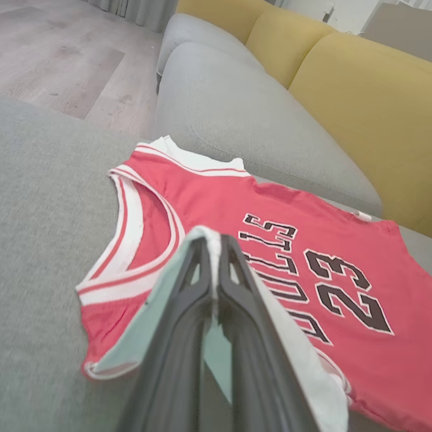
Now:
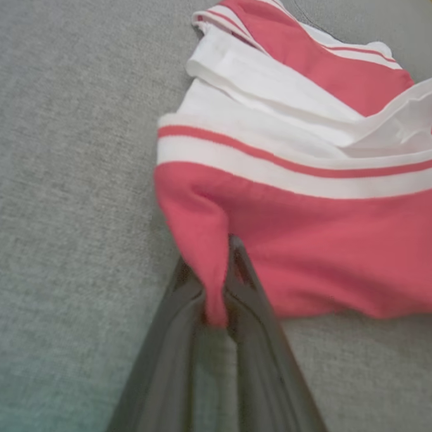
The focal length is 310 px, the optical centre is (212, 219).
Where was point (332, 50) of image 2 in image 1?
[200, 172]
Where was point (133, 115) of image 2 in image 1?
[78, 231]
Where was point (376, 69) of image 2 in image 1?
[229, 179]
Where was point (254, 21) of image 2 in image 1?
[145, 167]
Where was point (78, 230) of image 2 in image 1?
[54, 286]
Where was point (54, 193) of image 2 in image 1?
[42, 272]
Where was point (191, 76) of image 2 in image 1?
[109, 206]
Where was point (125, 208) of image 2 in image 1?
[76, 275]
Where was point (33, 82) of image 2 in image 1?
[26, 222]
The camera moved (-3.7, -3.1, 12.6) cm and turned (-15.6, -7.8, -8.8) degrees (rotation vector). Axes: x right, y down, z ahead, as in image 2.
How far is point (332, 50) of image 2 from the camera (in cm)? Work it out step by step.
In image 1: (200, 172)
Lens distortion: small
Corrected for the turn = (200, 172) rotated by (15.6, 7.8, 8.8) degrees = (258, 81)
Parallax in x = 258 - 332 = -74 px
Pixels from centre = 258 - 212 = 46 px
Depth = (focal length * move right - pixels from centre * move ahead) / parallax = (310 * (-3.7) - 46 * 12.6) / (-74) = (-1147 - 579.6) / (-74) = -1726.6 / (-74) = 23.3 cm
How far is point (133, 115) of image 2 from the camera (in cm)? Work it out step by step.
In image 1: (78, 231)
Lens distortion: small
Corrected for the turn = (78, 231) rotated by (15.6, 7.8, 8.8) degrees = (128, 129)
Parallax in y = 129 - 115 = 14 px
Pixels from centre = 129 - 219 = -90 px
Depth = (focal length * move down - pixels from centre * move ahead) / parallax = (310 * (-3.1) - (-90) * 12.6) / 14 = (-961 - (-1134)) / 14 = 173 / 14 = 12.4 cm
